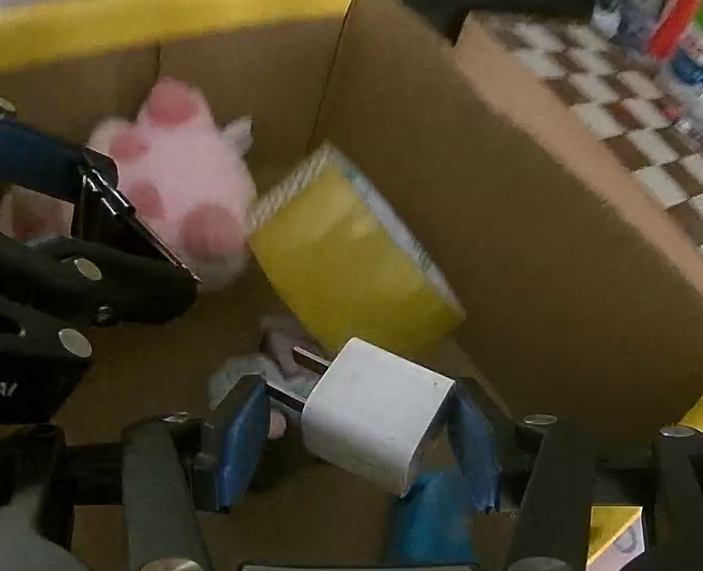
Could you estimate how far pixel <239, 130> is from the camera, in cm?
27.8 cm

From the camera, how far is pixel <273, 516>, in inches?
8.6 in

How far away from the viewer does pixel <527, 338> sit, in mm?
244 mm

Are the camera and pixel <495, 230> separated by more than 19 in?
no

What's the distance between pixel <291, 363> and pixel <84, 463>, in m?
0.132 m

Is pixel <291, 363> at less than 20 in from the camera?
yes

